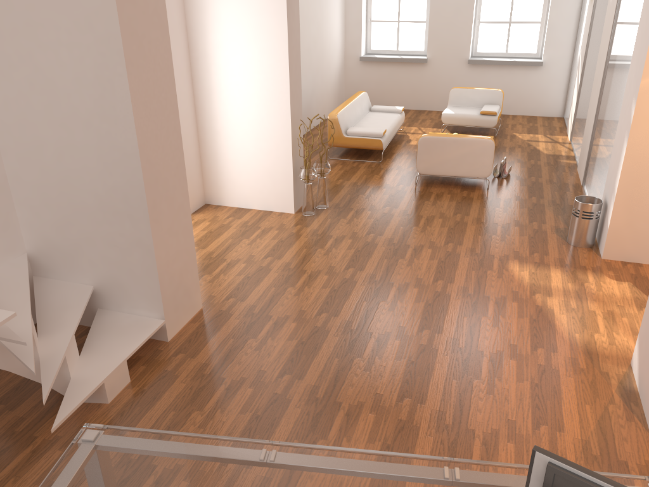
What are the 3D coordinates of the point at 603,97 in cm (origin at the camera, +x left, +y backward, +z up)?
(-317, -638, 165)

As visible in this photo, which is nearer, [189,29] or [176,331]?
[176,331]

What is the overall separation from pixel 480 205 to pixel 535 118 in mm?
4910

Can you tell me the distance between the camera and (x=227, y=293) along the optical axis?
473cm

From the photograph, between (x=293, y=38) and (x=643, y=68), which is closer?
(x=643, y=68)

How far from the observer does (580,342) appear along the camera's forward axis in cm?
404

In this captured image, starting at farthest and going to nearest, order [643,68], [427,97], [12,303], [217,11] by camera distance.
[427,97]
[217,11]
[643,68]
[12,303]

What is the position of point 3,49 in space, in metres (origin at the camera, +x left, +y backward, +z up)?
(2.00, -3.50, 1.21)

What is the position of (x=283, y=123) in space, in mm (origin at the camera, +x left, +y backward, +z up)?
(432, -5934, 1261)

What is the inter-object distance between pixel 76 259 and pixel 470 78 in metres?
8.80

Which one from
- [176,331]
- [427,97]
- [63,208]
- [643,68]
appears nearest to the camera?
[63,208]

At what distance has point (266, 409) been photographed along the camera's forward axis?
3.44 metres

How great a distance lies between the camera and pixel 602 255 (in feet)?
17.1

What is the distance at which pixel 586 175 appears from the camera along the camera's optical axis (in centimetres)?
692

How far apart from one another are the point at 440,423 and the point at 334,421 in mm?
624

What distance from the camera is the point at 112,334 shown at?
3.87 metres

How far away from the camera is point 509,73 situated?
1055cm

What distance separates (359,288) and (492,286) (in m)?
1.14

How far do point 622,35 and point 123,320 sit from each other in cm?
548

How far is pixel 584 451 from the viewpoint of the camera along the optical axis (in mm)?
3105

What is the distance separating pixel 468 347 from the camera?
3.99 m

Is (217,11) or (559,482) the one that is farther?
(217,11)

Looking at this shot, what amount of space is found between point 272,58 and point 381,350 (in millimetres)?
3264
